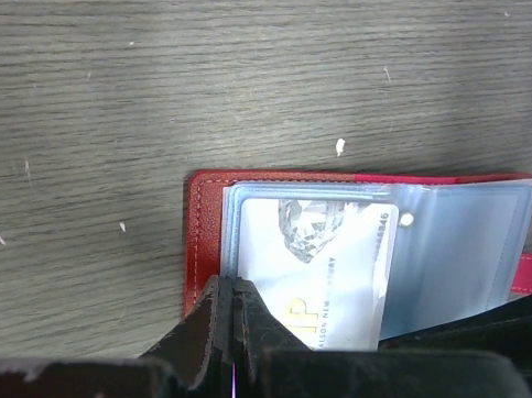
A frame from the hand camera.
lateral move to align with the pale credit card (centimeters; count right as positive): +2.9
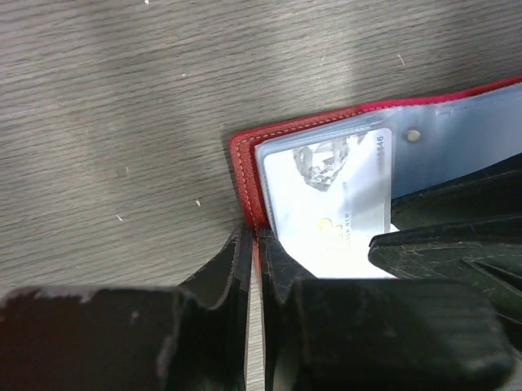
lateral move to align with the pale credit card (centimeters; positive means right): +3.3
